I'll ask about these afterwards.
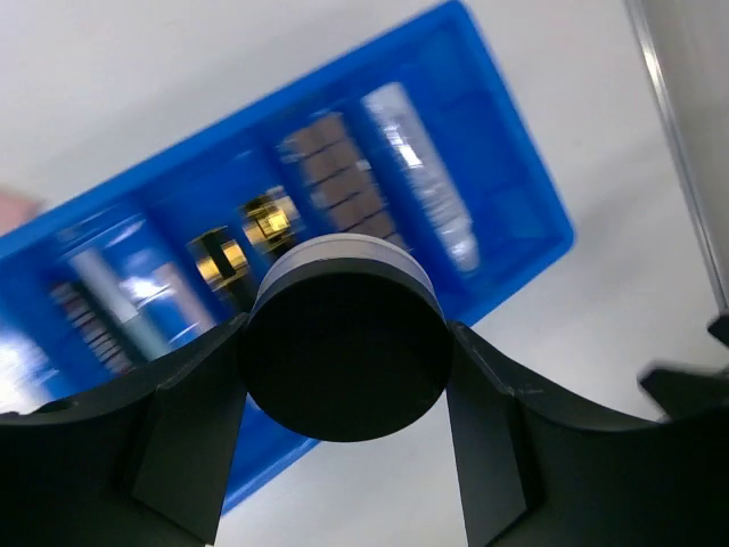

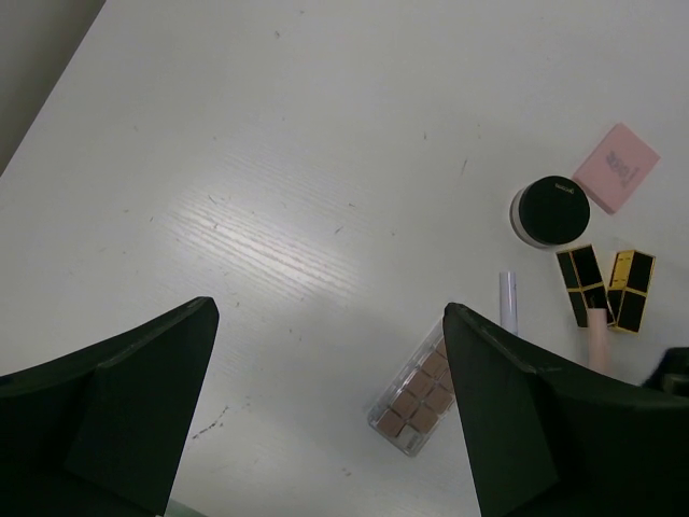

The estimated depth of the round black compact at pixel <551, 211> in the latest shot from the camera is 14.6 inches.
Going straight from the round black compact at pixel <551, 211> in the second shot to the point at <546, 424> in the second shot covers 13.3 inches.
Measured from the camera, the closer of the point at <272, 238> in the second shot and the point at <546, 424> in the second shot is the point at <546, 424> in the second shot.
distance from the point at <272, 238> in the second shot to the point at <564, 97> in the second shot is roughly 12.3 inches
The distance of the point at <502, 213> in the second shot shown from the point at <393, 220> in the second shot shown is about 4.1 inches.
